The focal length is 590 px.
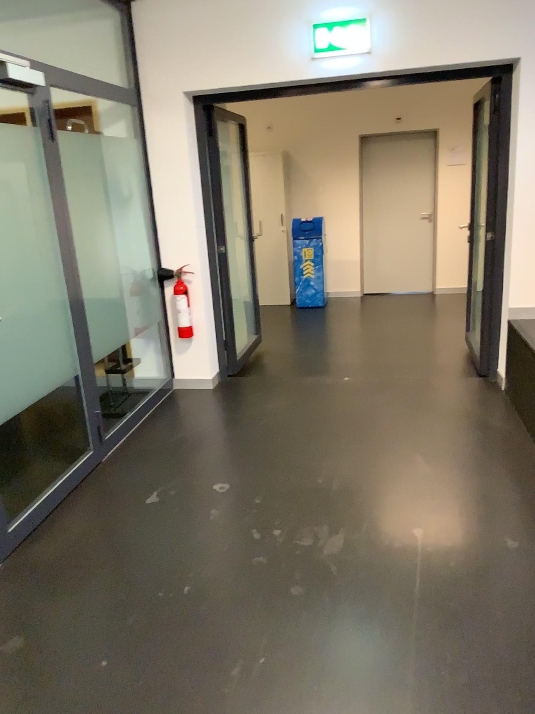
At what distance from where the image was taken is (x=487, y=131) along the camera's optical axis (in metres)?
3.83

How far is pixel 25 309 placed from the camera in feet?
8.79

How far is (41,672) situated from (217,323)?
284 cm

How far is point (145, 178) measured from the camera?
13.4 feet

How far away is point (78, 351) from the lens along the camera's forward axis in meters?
3.12

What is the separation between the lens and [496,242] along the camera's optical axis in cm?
400

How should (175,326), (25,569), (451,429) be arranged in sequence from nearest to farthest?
(25,569) → (451,429) → (175,326)

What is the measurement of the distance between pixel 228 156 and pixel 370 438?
2.67 meters

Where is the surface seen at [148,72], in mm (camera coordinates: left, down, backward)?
(779, -1815, -3887)

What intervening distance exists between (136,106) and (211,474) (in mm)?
2493

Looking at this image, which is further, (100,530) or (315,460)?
(315,460)

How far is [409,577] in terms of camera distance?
7.23ft

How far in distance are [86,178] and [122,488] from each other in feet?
6.82

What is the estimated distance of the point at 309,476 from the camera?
3.01 meters

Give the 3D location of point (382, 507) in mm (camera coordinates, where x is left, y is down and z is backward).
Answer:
(-523, 717, -2680)

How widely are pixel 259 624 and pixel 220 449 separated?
1457 mm

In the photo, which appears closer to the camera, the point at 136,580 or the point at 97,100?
the point at 136,580

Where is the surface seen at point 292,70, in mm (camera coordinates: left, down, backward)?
(-163, -1734, -3676)

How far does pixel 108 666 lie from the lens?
188 centimetres

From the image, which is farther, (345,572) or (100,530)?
(100,530)

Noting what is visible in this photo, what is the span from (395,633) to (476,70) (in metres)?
3.25

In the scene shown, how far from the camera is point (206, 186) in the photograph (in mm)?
4156

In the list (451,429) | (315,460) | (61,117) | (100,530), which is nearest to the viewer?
(100,530)
